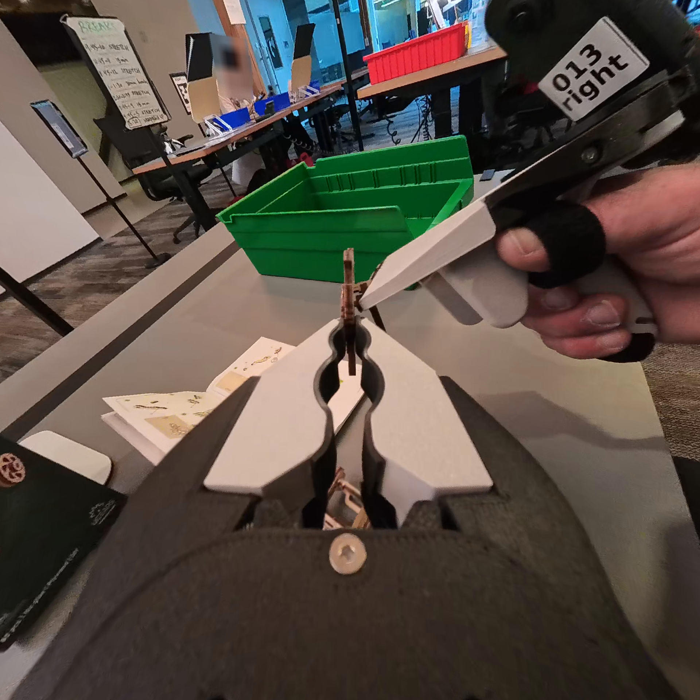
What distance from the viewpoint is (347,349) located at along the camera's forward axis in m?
0.14

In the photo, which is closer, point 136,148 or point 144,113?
point 144,113

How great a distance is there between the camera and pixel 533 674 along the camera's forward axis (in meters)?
0.04

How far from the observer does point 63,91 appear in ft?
13.57

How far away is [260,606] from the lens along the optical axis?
0.142 ft

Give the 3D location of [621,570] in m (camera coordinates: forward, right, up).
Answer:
(0.143, 0.132, -0.107)

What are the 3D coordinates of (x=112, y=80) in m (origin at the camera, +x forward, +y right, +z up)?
(1.153, -0.932, 1.060)

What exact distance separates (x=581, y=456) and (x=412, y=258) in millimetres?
166

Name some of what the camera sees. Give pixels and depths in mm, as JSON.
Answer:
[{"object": "green bin", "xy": [341, 212], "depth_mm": 299}, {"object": "desk", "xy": [189, 322], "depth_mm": 428}]

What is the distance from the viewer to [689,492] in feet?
0.57

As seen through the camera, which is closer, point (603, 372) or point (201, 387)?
point (603, 372)

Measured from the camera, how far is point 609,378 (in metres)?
0.21

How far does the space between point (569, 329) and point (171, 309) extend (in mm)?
515

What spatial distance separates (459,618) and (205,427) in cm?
6.6

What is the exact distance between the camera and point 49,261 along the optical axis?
3508 mm

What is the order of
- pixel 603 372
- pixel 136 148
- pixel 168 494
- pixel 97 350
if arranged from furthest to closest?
pixel 136 148, pixel 97 350, pixel 603 372, pixel 168 494

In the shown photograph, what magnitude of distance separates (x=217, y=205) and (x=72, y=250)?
6.301 feet

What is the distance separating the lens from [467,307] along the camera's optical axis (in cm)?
16.9
